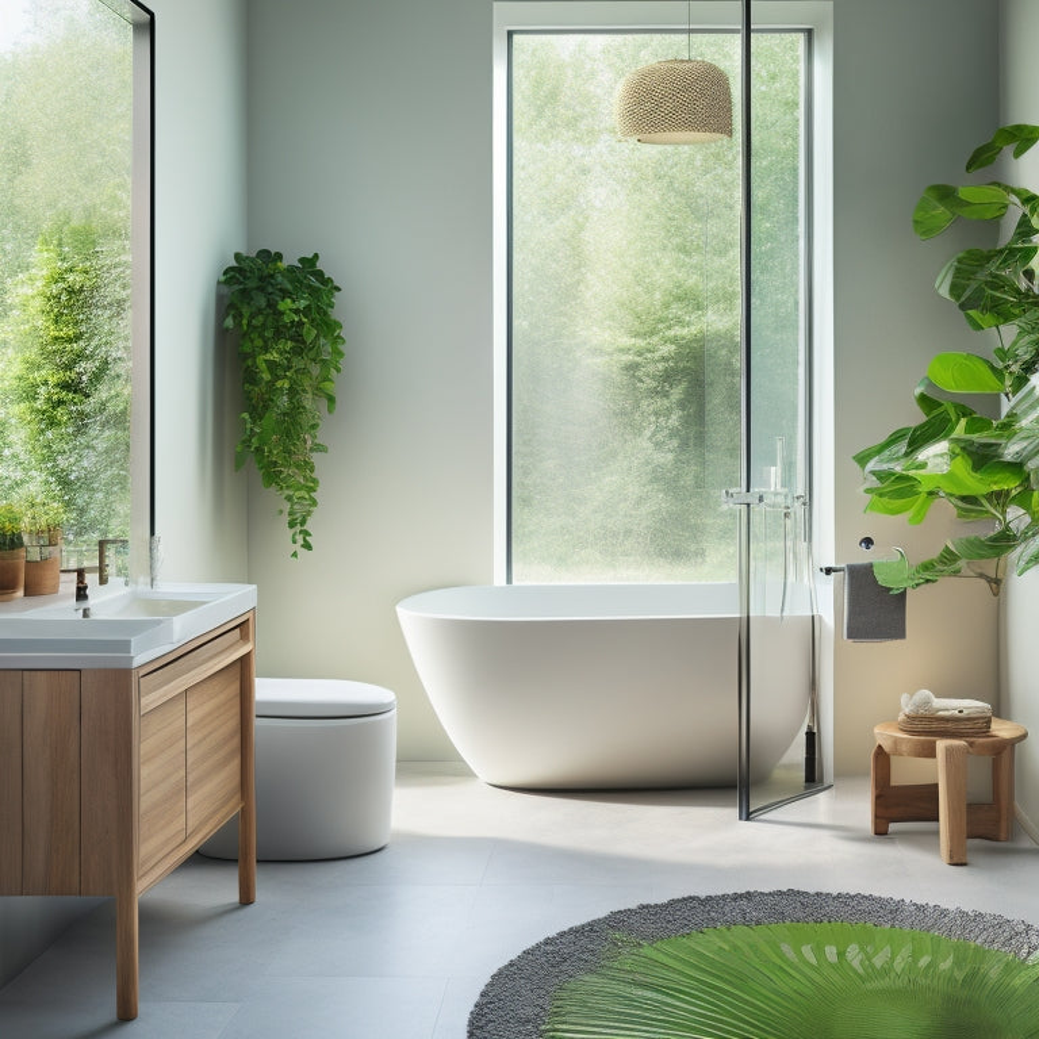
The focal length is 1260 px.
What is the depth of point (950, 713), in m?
3.88
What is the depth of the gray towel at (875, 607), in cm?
423.0
